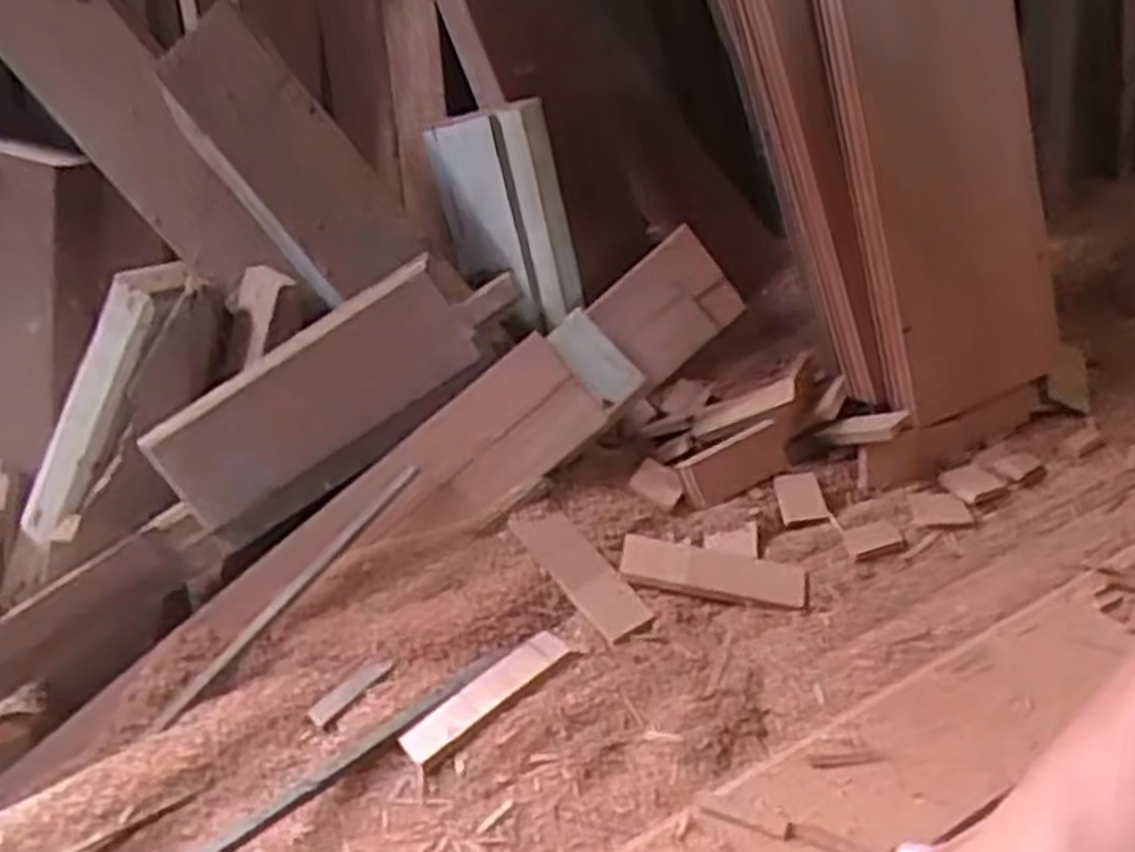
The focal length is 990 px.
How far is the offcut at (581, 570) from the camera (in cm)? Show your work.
Edges: (523, 516), (632, 633)
Physical size ≈ 14.0 cm
Apparent size = √((632 - 523)² + (633 - 516)²) = 160 px
Distance = focal length × physical size / apparent size = 990 × 14.0 / 160 = 86.6 cm
